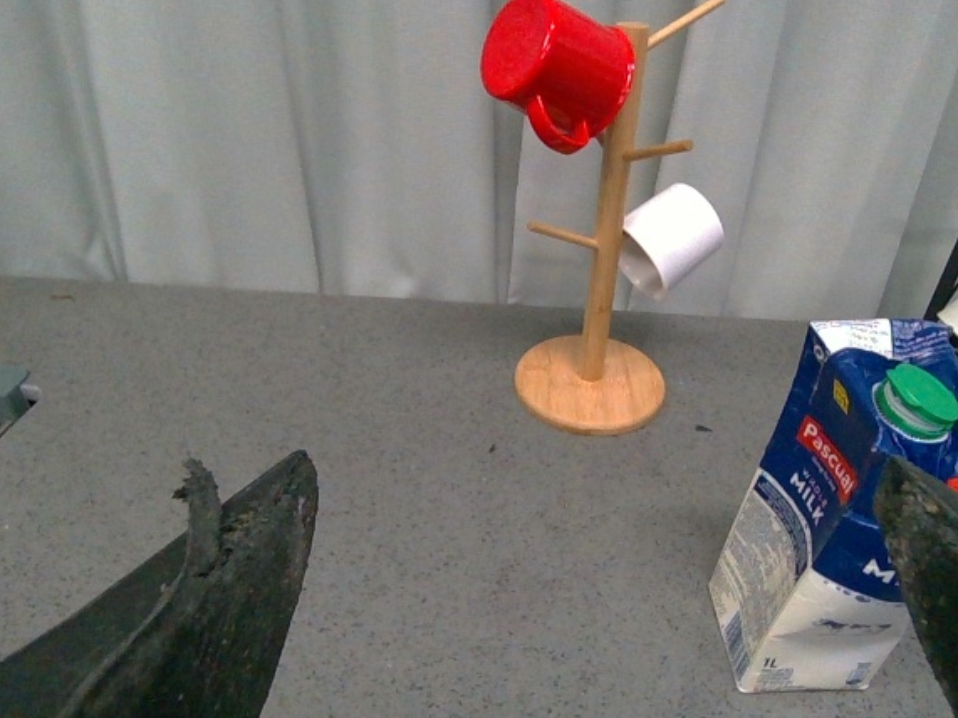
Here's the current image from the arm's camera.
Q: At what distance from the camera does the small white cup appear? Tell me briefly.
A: Around 49.6cm.
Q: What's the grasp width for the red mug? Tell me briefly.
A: The red mug: about 9.3cm.
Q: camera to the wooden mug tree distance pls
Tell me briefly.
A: 51.5cm from the camera.
